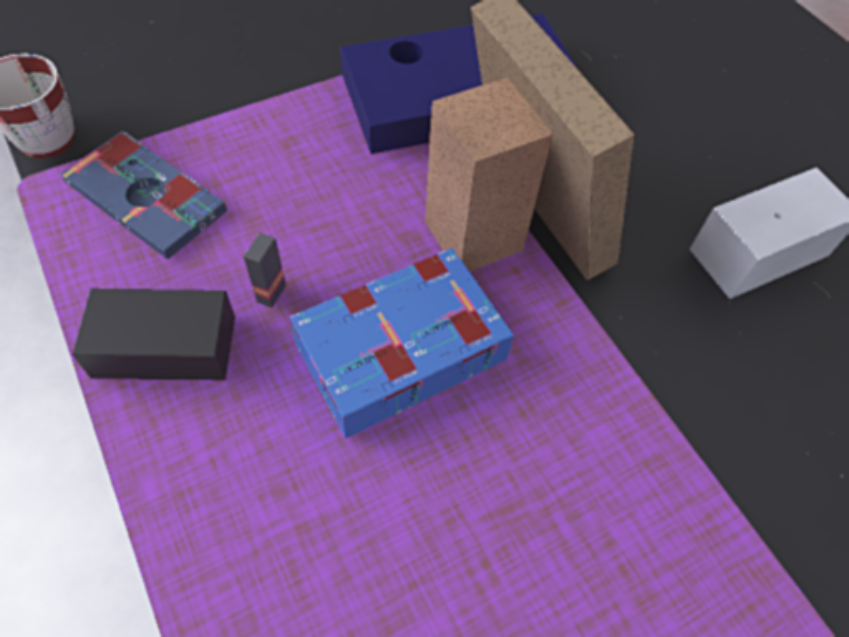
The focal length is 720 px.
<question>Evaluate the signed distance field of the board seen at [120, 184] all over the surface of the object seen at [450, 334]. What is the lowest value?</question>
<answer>11 cm</answer>
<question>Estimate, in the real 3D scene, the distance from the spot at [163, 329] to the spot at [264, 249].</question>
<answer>8 cm</answer>
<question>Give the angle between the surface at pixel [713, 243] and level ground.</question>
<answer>90°</answer>
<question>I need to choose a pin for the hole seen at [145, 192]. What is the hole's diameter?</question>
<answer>3 cm</answer>
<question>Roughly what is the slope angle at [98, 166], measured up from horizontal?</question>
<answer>0°</answer>
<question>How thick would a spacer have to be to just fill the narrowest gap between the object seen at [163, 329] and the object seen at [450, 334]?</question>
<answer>4 cm</answer>
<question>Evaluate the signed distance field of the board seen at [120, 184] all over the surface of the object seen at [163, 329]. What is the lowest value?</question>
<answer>5 cm</answer>
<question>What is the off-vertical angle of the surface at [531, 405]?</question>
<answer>90°</answer>
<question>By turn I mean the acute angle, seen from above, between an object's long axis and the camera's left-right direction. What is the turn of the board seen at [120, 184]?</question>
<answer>38°</answer>
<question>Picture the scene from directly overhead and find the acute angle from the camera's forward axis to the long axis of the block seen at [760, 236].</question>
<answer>61°</answer>
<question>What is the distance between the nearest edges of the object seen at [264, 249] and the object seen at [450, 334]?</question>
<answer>3 cm</answer>
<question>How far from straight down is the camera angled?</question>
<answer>31°</answer>
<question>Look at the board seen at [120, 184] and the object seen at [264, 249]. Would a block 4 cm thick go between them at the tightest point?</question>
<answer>yes</answer>
